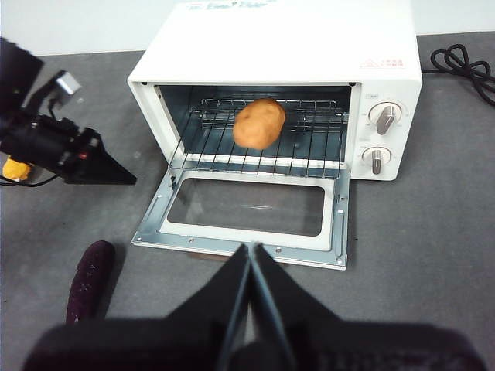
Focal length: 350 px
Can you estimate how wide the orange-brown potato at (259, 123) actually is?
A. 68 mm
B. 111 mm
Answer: A
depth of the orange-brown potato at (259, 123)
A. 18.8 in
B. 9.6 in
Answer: A
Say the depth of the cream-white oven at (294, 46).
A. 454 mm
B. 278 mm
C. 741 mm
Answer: A
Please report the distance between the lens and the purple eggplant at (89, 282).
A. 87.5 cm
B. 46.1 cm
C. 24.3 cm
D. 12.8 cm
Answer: B
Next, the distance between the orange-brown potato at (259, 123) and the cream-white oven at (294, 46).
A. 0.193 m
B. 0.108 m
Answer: B
